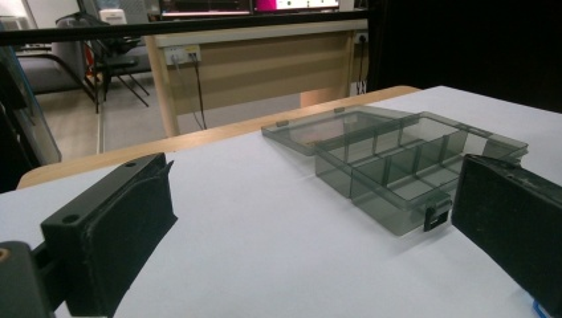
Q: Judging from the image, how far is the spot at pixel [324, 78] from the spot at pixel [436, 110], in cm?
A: Best guess: 134.8 cm.
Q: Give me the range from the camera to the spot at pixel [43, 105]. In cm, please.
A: Close to 309.5 cm.
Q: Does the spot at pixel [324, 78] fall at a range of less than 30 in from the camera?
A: no
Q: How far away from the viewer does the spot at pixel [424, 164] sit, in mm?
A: It's roughly 348 mm from the lens.
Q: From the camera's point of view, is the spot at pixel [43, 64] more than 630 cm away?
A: no
